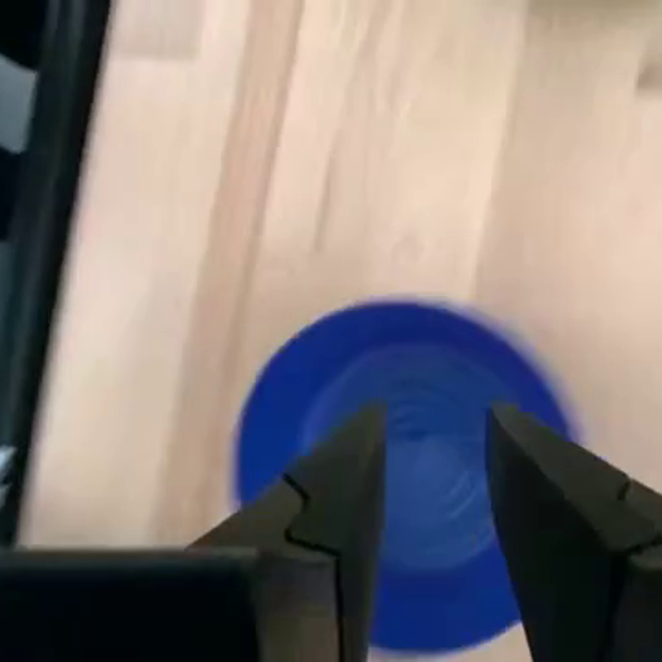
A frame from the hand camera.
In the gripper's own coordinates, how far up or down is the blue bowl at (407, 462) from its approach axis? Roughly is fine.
You'd move 7 centimeters down.
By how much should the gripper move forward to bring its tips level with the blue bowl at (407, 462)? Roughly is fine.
Around 10 centimeters forward.
